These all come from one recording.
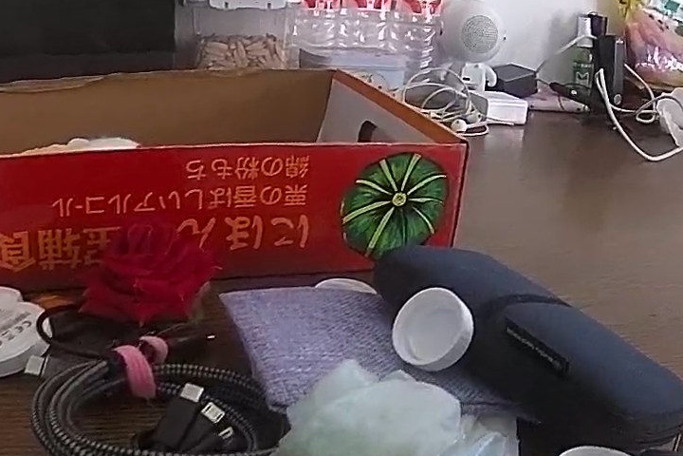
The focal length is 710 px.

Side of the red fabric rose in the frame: left.
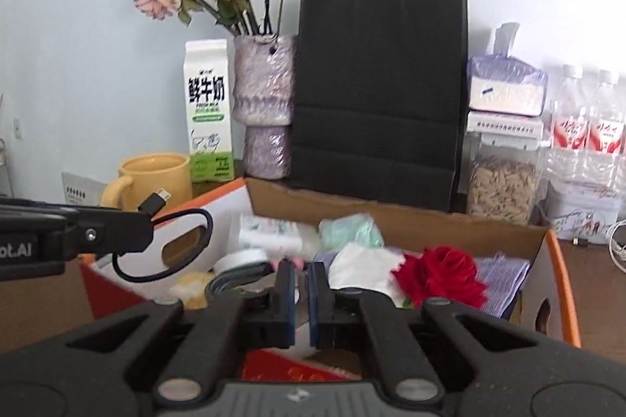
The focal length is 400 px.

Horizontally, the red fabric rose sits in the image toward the right.
